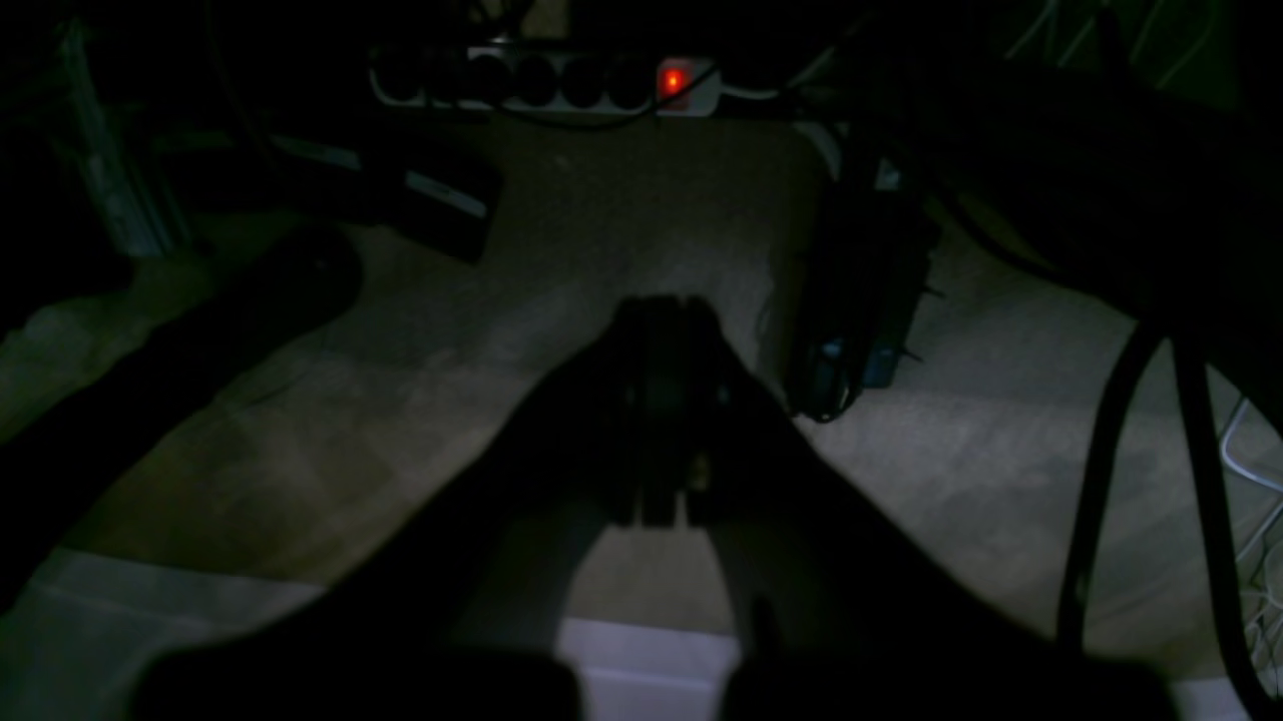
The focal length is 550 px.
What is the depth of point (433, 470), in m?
0.723
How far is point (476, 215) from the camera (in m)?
0.509
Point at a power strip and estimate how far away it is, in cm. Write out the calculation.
Location: (546, 82)
Edge pixels: (369, 74), (721, 87)
Apparent size = sqrt((721 - 369)**2 + (87 - 74)**2) = 352 px
Real size ~ 26.4 cm
Depth = focal length * real size / apparent size = 550 * 26.4 / 352 = 41.2 cm
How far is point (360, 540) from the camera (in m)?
0.810
